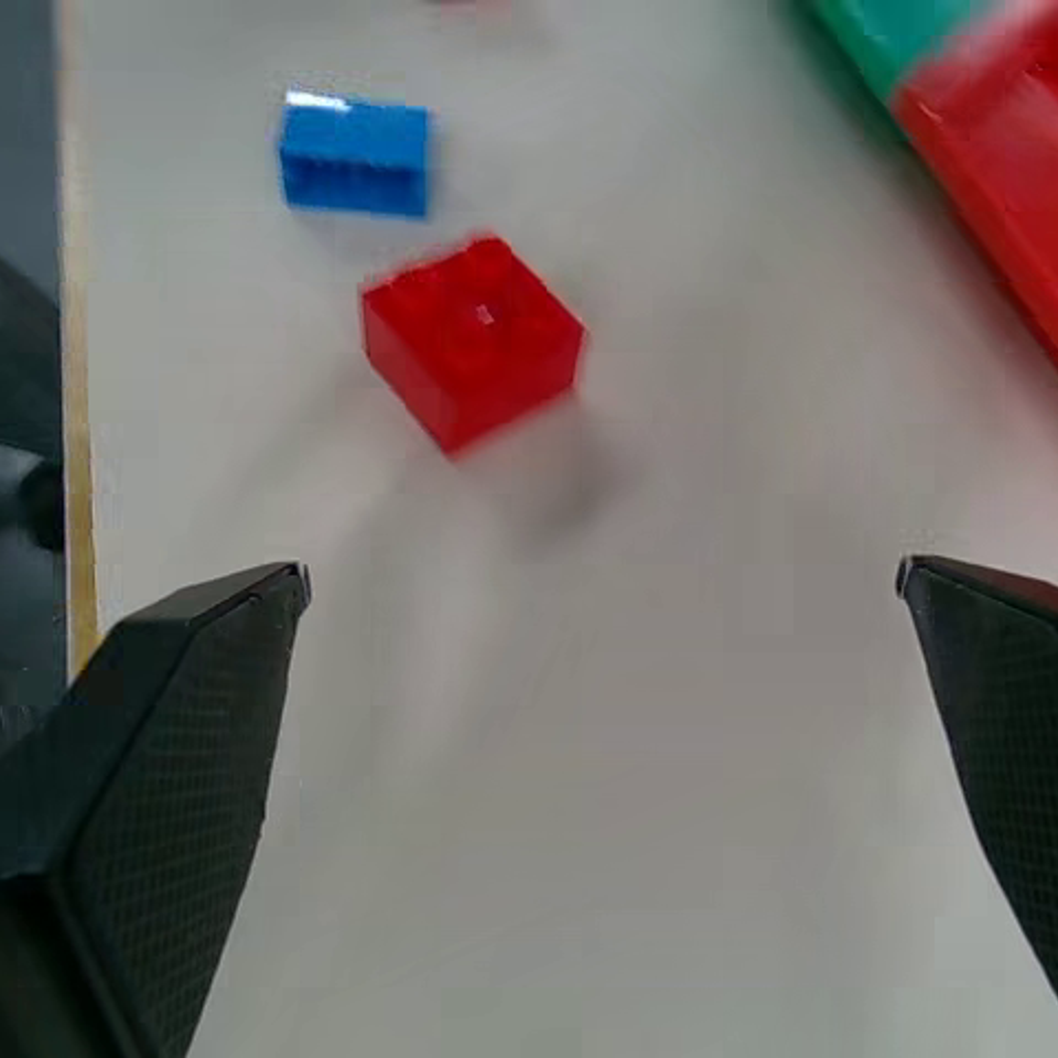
How wide does the blue block at (355, 155) measure, in centimetres? Number only. Answer: 3.4
Please identify which of the blue block at (355, 155) and the red block at (470, 340) is nearest the camera. Answer: red block
How far is the blue block at (355, 155) to the red block at (470, 340), in centimetres? Number only. Answer: 6.1
